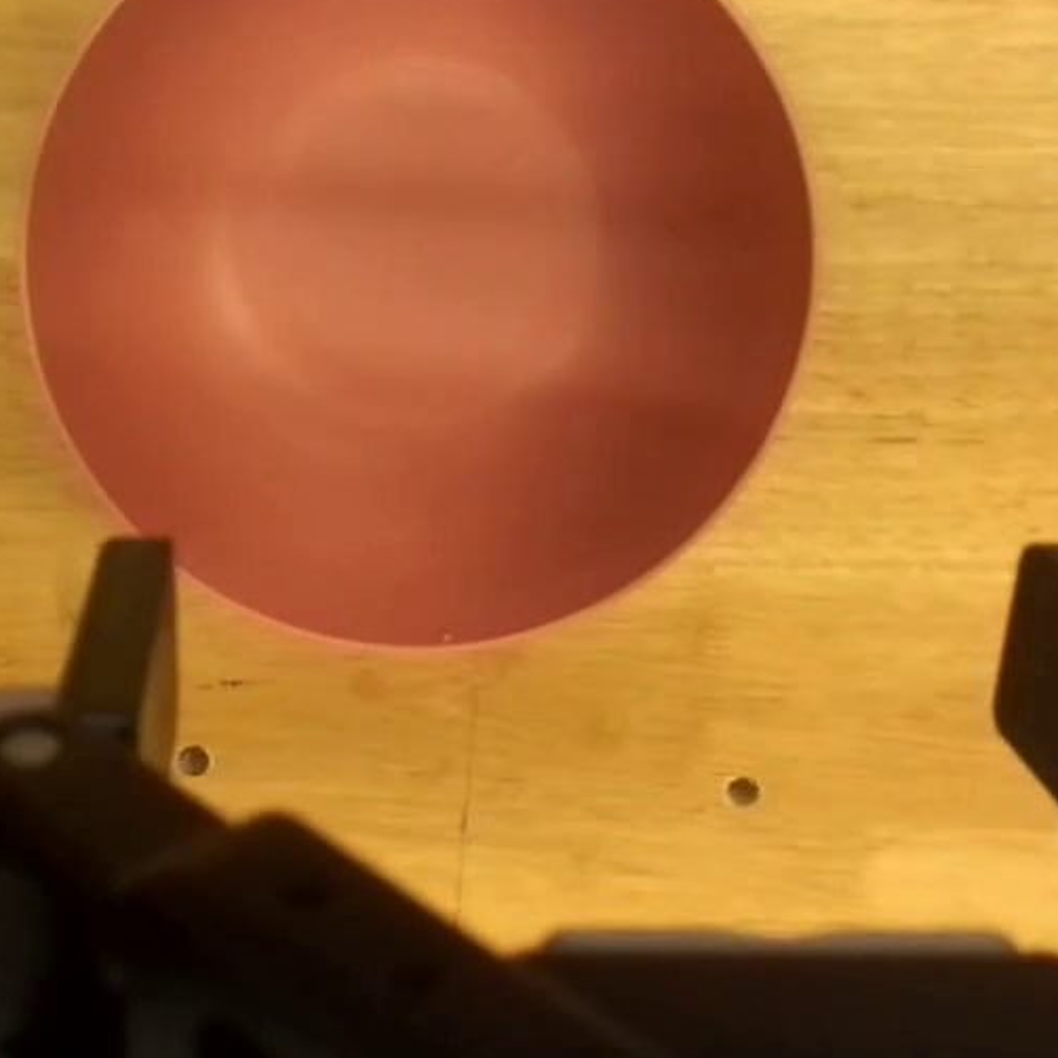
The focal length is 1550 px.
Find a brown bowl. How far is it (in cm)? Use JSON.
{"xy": [420, 256], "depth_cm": 40.3}
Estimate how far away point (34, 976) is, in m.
0.116
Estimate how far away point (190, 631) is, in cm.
43.7
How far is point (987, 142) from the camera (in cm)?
39.8
